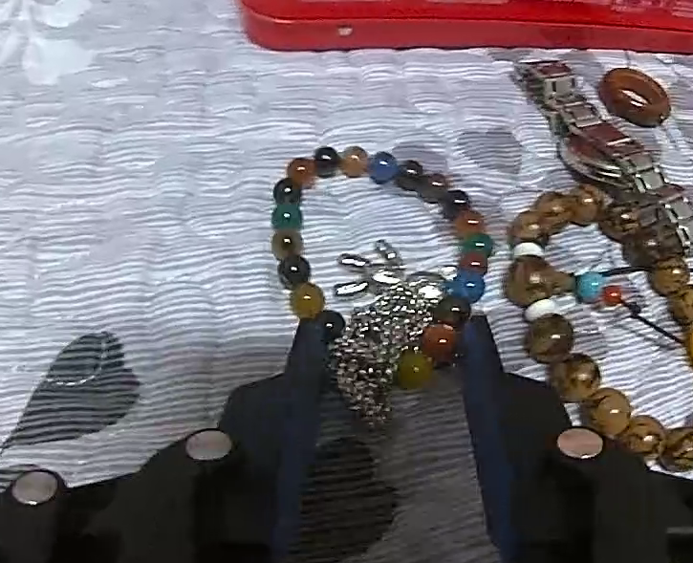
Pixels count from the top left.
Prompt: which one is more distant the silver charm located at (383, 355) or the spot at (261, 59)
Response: The spot at (261, 59) lies farther out.

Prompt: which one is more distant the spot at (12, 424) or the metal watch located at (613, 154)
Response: The metal watch located at (613, 154) lies farther out.

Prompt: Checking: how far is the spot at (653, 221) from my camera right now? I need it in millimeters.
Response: It's roughly 153 millimeters from the lens.

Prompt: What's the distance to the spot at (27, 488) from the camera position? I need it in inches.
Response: It's about 2.8 inches away.

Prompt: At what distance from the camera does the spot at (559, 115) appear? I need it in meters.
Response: That's 0.181 meters.

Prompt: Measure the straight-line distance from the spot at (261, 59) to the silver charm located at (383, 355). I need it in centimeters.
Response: The distance is about 11.1 centimeters.

